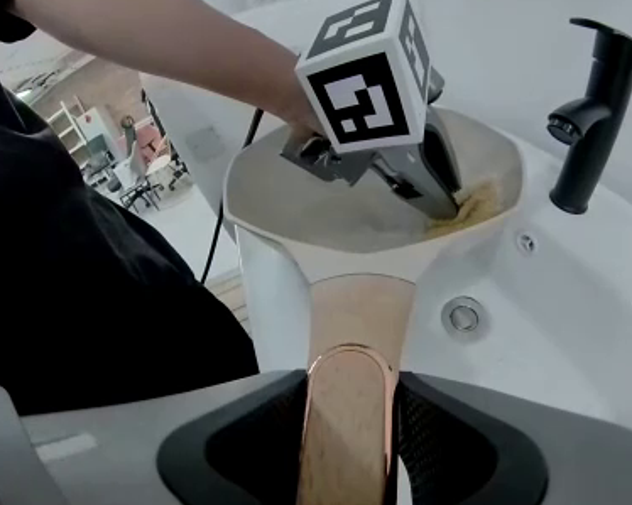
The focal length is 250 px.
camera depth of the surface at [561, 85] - 19.4 cm
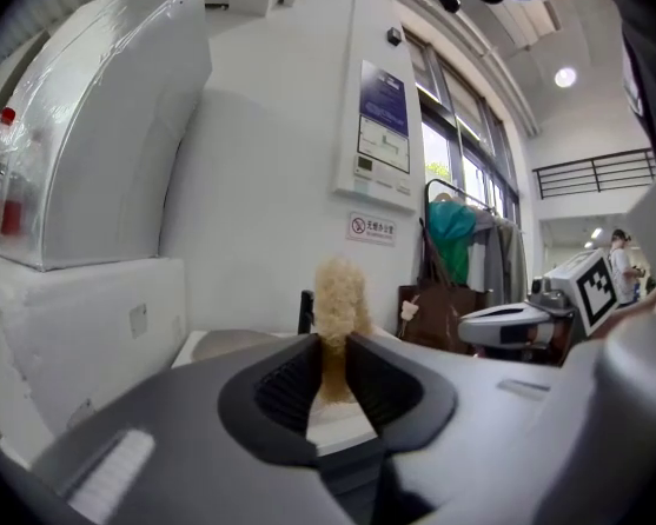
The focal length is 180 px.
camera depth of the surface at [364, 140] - 63.7 cm
